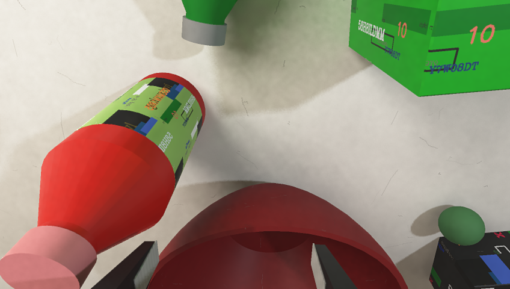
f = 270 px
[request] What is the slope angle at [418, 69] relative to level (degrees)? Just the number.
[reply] 90
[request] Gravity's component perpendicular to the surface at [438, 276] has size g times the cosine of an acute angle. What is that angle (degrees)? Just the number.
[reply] 90
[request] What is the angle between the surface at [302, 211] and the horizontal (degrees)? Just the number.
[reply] 76
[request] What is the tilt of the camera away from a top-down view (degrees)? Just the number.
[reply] 30
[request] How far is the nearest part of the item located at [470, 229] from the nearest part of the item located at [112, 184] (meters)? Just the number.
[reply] 0.267
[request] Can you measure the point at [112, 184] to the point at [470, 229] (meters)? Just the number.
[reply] 0.319
